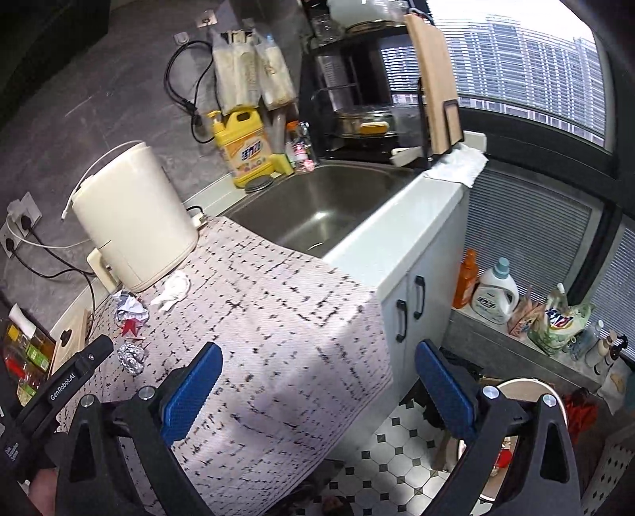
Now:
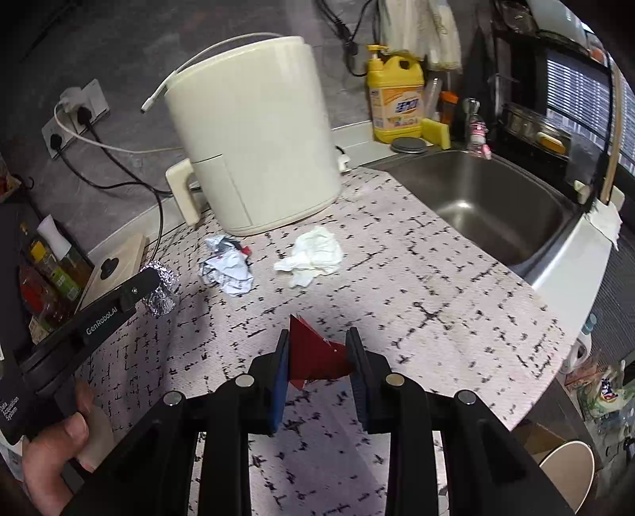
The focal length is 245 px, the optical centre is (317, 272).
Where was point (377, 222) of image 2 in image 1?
[213, 256]
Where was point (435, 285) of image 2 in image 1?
[240, 285]
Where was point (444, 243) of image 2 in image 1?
[255, 254]
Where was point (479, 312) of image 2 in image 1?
[266, 293]
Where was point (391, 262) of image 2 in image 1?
[217, 280]
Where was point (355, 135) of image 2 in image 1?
[221, 188]
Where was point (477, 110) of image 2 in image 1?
[307, 130]
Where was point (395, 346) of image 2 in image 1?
[211, 330]
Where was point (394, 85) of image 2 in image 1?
[235, 139]
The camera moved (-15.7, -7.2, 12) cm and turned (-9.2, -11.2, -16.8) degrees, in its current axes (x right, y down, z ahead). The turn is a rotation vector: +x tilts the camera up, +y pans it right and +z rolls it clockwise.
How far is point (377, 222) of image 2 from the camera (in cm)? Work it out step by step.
In image 1: (213, 256)
Lens distortion: too large to triangulate
Depth by eye ~ 30.5 cm
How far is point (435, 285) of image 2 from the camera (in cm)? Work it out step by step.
In image 1: (240, 285)
Lens distortion: too large to triangulate
Depth by eye ~ 23.0 cm
